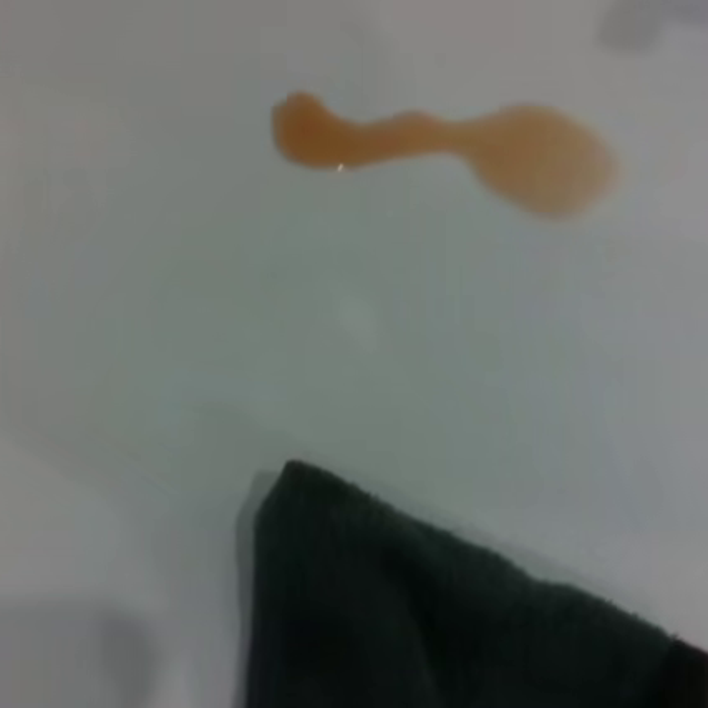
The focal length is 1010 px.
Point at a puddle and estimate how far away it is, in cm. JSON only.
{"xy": [453, 148], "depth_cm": 25.9}
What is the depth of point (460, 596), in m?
0.205
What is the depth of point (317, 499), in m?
0.211
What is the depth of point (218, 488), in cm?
21.2
